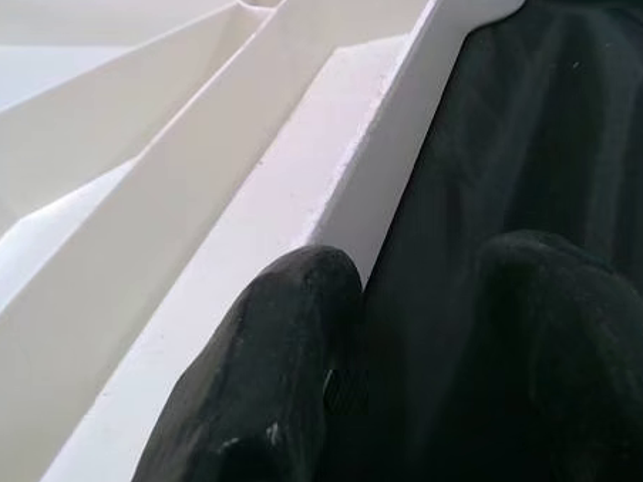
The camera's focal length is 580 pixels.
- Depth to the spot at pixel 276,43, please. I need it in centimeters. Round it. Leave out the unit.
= 19
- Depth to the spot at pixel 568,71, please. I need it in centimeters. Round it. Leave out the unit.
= 18
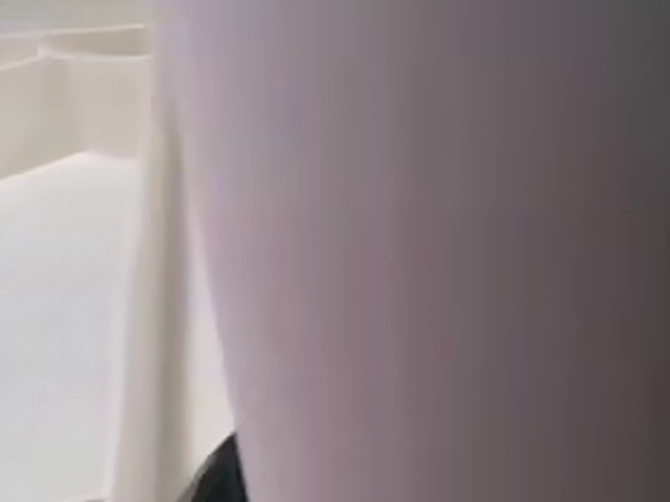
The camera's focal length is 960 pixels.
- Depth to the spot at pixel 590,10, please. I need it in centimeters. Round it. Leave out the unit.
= 4
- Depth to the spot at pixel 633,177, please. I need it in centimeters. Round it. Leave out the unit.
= 4
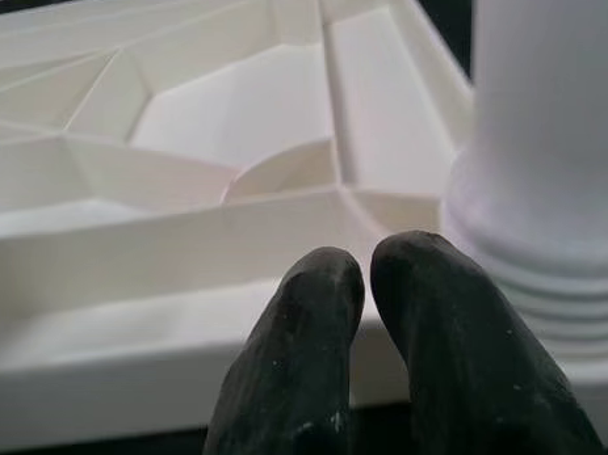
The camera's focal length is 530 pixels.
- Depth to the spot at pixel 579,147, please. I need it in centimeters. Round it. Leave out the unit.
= 8
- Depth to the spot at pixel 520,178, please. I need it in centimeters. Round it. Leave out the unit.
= 9
